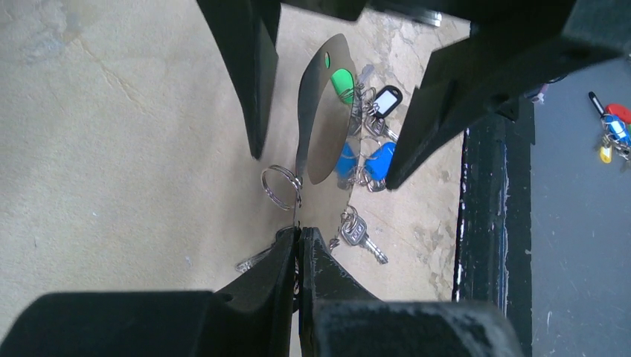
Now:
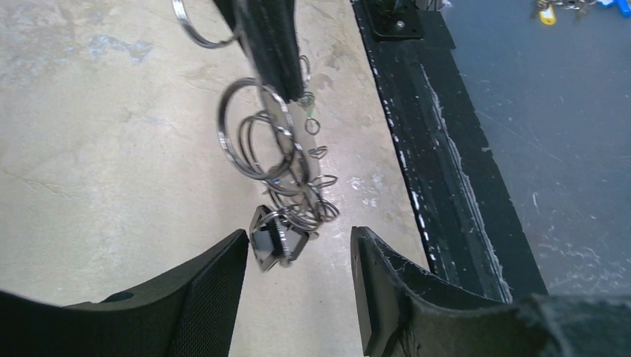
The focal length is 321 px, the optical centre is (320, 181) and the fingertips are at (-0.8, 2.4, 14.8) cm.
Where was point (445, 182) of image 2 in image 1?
[487, 268]
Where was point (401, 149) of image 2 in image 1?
[464, 218]
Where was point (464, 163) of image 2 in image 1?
[508, 258]
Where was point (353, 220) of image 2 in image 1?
[403, 270]
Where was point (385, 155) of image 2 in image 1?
[449, 217]
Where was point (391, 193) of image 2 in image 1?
[442, 257]
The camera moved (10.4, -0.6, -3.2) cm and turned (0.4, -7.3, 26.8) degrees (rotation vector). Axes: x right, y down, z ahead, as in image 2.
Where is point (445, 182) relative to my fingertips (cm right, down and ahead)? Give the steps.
Match in image 1: (487, 268)
Lens distortion: small
Corrected for the turn = (487, 268) rotated by (-0.4, 7.3, -26.8) degrees = (567, 176)
Disparity in x = 567 - 445 = 122 px
Pixels from centre = 567 - 320 = 247 px
Depth = (focal length * move right - pixels from centre * move ahead) / disparity = (321 * 10.4 - 247 * (-3.2)) / 122 = (3338.4 - (-790.4)) / 122 = 4128.8 / 122 = 33.8 cm
Right of the camera = (x - centre x) * depth / focal length = (445 - 320) * 33.8 / 321 = 13.2 cm
Down from the camera = (y - centre y) * depth / focal length = (182 - 181) * 33.8 / 321 = 0.1 cm
Offset = (right, down, depth) - fingertips = (13.2, 0.1, 33.8) - (-0.8, 2.4, 14.8) = (14.0, -2.3, 19.0) cm
Between the fingers? no
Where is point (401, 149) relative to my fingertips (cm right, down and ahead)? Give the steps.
Match in image 1: (464, 218)
Lens distortion: small
Corrected for the turn = (464, 218) rotated by (-0.4, 7.3, -26.8) degrees = (517, 139)
Disparity in x = 517 - 401 = 116 px
Pixels from centre = 517 - 320 = 197 px
Depth = (focal length * move right - pixels from centre * move ahead) / disparity = (321 * 10.4 - 197 * (-3.2)) / 116 = (3338.4 - (-630.4)) / 116 = 3968.8 / 116 = 34.2 cm
Right of the camera = (x - centre x) * depth / focal length = (401 - 320) * 34.2 / 321 = 8.6 cm
Down from the camera = (y - centre y) * depth / focal length = (149 - 181) * 34.2 / 321 = -3.4 cm
Offset = (right, down, depth) - fingertips = (8.6, -3.4, 34.2) - (-0.8, 2.4, 14.8) = (9.4, -5.8, 19.4) cm
Between the fingers? no
